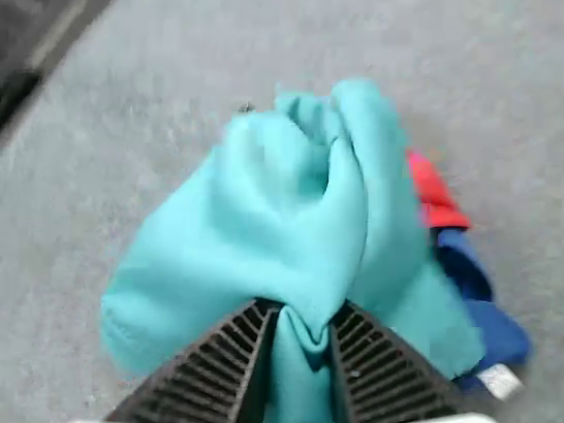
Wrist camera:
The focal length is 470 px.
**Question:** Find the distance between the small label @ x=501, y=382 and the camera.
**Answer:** 0.255 metres

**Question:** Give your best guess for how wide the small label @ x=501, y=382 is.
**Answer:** 0.016 metres

